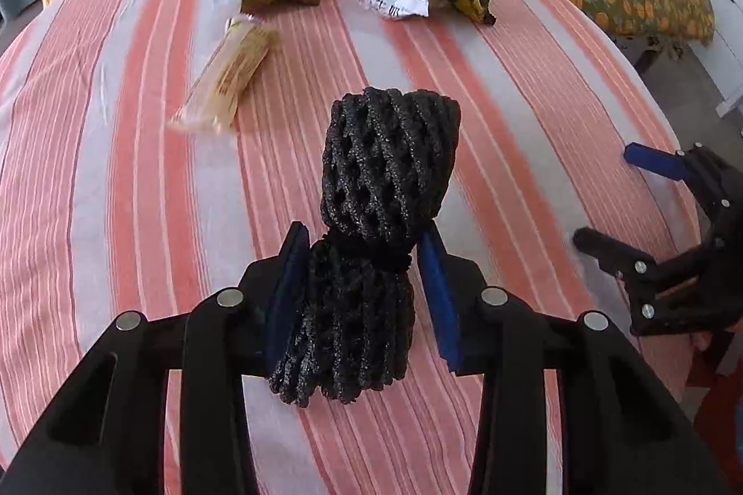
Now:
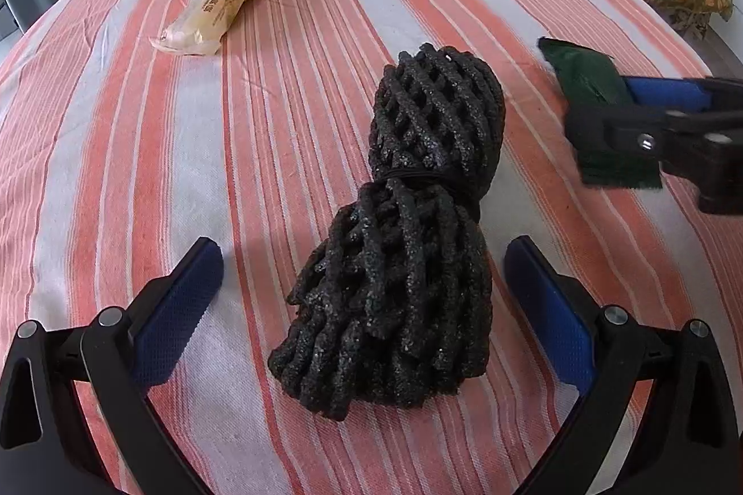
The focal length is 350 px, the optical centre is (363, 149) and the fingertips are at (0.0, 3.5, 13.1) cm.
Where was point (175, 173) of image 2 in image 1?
[210, 268]
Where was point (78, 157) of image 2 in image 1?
[102, 236]
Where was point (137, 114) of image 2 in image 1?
[157, 196]
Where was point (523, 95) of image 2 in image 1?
[498, 180]
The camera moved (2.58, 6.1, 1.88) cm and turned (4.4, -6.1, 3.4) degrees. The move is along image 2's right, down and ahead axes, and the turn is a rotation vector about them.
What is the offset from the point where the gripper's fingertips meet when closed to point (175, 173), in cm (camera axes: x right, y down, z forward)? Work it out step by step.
Match in image 1: (210, 268)
Lens distortion: too large to triangulate
Depth by eye ≈ 13.1 cm
Right of the camera ≈ -7.9 cm
Down from the camera ≈ 1.0 cm
From the fingertips = (right, down, depth) - fingertips = (-7.9, 1.0, 13.1) - (0.0, 3.5, 13.1) = (-7.9, -2.5, 0.0) cm
Would the fingertips close on that exact spot? no
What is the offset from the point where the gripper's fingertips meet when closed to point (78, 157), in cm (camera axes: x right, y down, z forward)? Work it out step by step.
Match in image 1: (102, 236)
Lens distortion: too large to triangulate
Depth by eye ≈ 13.5 cm
Right of the camera ≈ -14.6 cm
Down from the camera ≈ 0.4 cm
From the fingertips = (right, down, depth) - fingertips = (-14.6, 0.4, 13.5) - (0.0, 3.5, 13.1) = (-14.6, -3.1, 0.4) cm
Would the fingertips close on that exact spot? no
